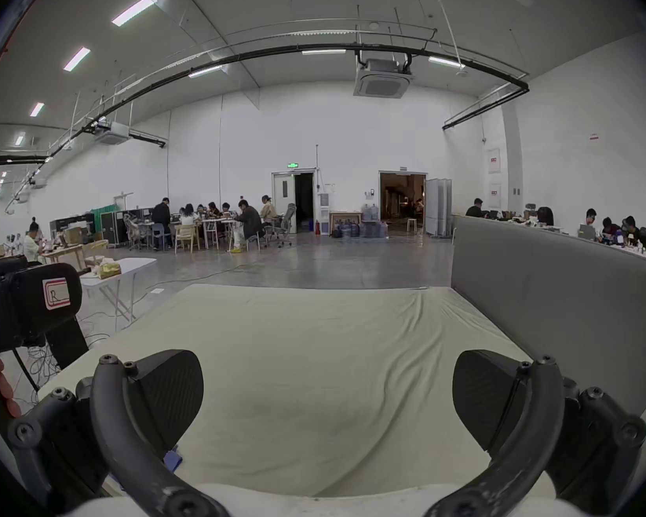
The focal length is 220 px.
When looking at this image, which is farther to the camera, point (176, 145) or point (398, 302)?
point (176, 145)

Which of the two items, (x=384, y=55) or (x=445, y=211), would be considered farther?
(x=445, y=211)

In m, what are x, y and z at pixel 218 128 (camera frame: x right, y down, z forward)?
(-3.762, -4.517, 6.455)

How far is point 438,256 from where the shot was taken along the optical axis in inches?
166.60

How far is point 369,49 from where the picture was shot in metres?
2.51

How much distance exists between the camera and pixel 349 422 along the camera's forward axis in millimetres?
529

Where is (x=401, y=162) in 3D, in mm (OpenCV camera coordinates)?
(2564, -3119, 6549)

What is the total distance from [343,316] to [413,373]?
1.699 feet

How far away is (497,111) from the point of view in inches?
194.44

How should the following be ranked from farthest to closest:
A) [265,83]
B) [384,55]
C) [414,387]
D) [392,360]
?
1. [265,83]
2. [384,55]
3. [392,360]
4. [414,387]

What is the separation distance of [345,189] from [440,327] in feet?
21.06

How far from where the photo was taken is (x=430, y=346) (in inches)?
32.83

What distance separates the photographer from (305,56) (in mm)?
4457

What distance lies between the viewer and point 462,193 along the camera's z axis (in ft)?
21.75

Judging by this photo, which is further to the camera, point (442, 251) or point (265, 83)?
point (265, 83)

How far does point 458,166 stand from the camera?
642.6cm

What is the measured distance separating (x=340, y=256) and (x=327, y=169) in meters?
3.57

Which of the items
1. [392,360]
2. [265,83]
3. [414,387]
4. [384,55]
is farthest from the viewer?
[265,83]

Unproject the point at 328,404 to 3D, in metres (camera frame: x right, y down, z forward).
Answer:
(0.014, 0.455, 0.603)

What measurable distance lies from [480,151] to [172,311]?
30.833ft

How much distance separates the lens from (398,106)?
6.05 m

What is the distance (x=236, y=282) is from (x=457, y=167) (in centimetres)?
767.4

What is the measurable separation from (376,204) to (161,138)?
28.481ft
